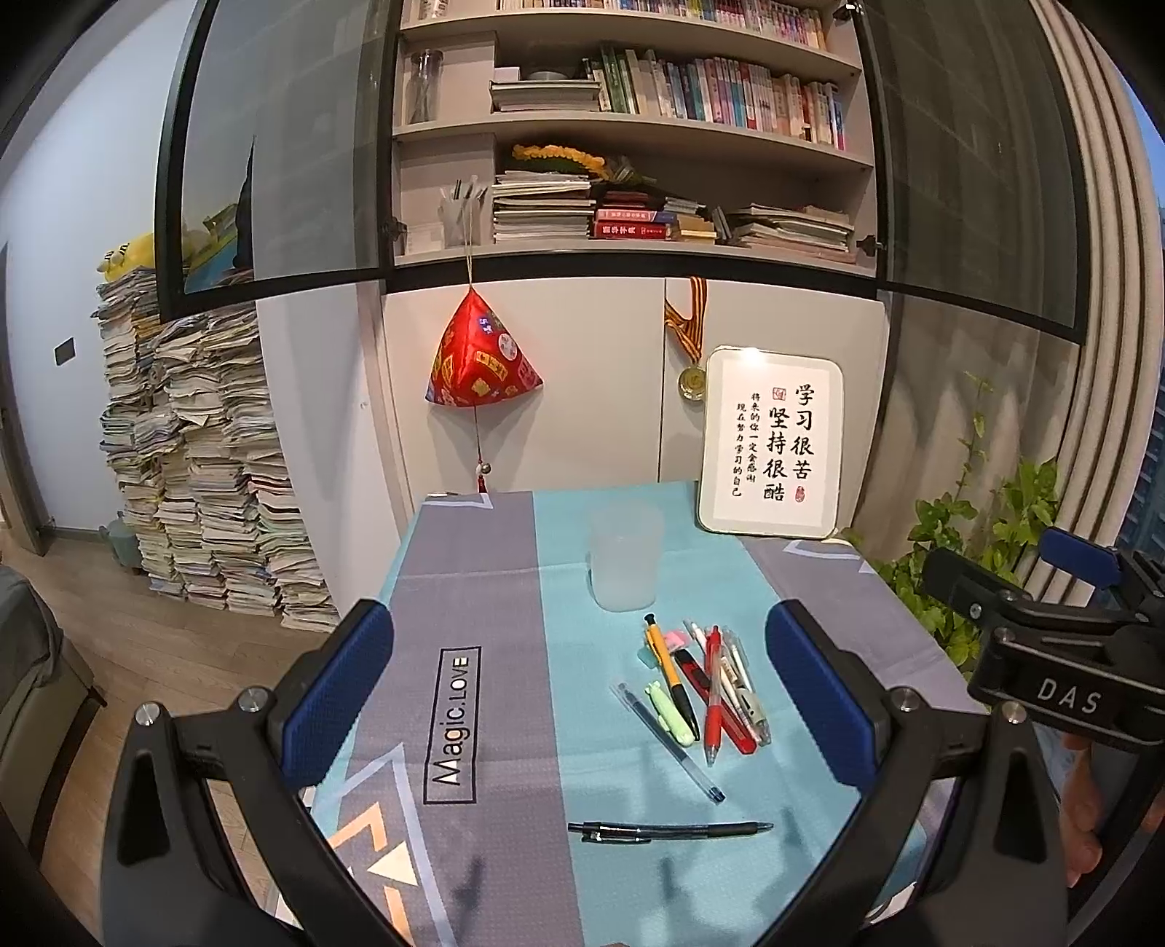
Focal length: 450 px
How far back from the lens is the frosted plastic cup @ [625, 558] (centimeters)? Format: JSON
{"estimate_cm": 40.5}

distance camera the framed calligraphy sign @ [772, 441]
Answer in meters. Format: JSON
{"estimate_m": 0.539}

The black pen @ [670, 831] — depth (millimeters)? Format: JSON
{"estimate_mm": 223}

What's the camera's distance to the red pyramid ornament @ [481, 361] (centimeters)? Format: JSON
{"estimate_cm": 64.9}

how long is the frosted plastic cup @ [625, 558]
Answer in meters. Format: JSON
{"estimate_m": 0.109}

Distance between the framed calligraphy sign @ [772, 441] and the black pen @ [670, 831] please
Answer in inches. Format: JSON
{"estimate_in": 18.1}

